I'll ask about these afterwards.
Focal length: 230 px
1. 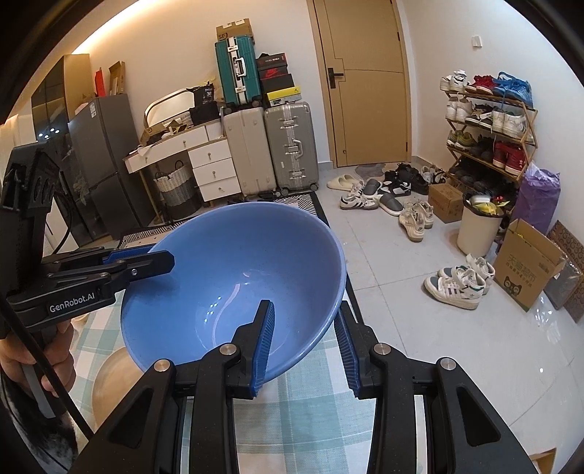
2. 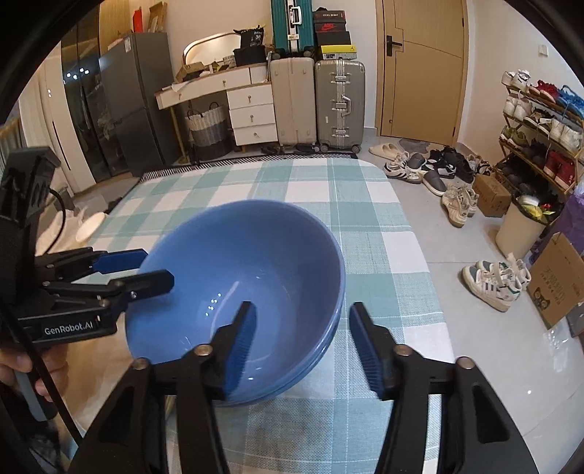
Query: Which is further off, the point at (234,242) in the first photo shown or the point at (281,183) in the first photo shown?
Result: the point at (281,183) in the first photo shown
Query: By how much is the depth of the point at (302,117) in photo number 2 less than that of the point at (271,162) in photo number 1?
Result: 252 mm
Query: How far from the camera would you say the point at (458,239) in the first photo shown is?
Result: 1156 mm
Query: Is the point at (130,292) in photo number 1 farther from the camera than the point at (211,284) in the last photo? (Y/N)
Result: N
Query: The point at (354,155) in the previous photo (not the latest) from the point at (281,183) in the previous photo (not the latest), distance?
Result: 1074 mm
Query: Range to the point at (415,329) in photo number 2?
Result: 228 mm
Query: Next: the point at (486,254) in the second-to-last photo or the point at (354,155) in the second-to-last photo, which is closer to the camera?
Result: the point at (486,254) in the second-to-last photo
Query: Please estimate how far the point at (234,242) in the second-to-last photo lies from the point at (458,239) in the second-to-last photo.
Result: 1404 mm
